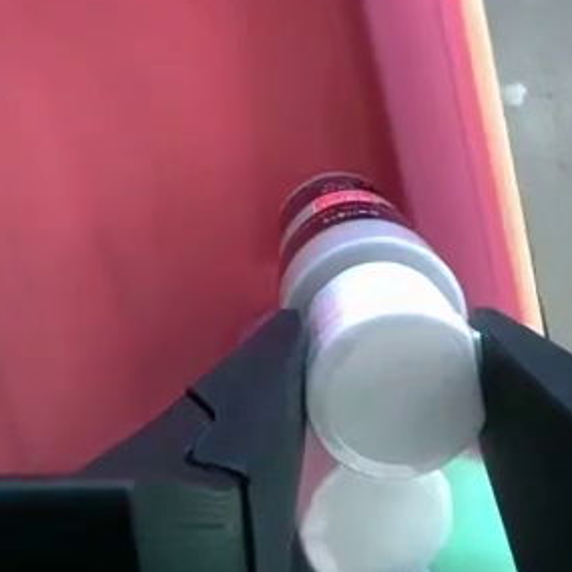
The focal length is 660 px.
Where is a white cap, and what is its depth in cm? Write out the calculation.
Position in the image: (394, 388)
Edge pixels: (395, 263), (395, 476)
Apparent span = 476 - 263 = 213 px
True span ≈ 3.1 cm
Distance from the camera = focal length · true span / apparent span = 660 · 3.1 / 213 = 9.6 cm
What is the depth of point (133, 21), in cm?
19.0
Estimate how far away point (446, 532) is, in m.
0.11
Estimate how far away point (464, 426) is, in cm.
9.1
